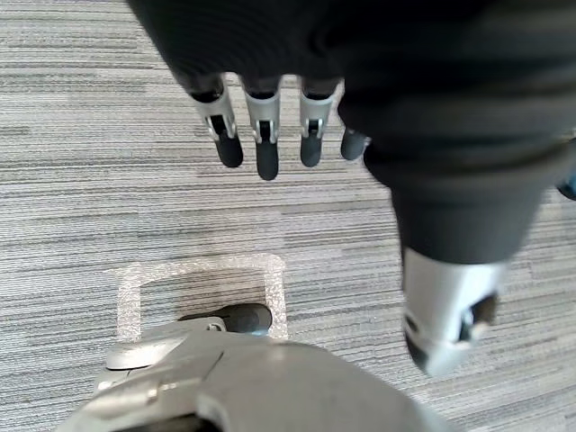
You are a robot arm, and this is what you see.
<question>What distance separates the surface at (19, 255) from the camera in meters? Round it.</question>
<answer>Depth: 0.51 m.</answer>
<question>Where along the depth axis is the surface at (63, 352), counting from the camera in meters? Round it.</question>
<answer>0.49 m from the camera.</answer>
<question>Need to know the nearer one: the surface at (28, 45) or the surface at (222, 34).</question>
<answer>That would be the surface at (222, 34).</answer>
